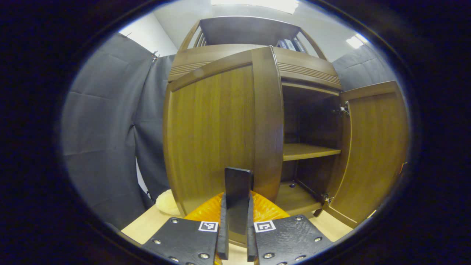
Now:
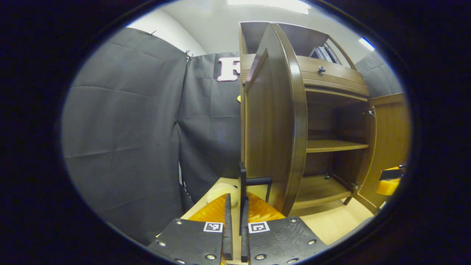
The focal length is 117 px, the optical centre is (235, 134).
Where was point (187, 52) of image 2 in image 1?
[154, 53]
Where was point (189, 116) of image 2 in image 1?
[145, 119]
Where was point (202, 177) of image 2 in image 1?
[161, 182]
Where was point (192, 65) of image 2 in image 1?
[155, 66]
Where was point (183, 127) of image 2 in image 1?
[140, 130]
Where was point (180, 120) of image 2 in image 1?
[137, 123]
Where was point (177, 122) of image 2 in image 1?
[134, 125]
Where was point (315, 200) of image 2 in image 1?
hidden
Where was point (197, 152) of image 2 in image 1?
[153, 157]
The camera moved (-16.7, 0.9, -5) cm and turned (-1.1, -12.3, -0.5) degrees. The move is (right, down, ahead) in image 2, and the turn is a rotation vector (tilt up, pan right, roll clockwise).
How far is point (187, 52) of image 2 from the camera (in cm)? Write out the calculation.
Match in image 1: (154, 53)
Lens distortion: too large to triangulate
Depth by eye ~ 101.7 cm
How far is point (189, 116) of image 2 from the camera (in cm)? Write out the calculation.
Match in image 1: (145, 119)
Lens distortion: too large to triangulate
Depth by eye ~ 96.2 cm
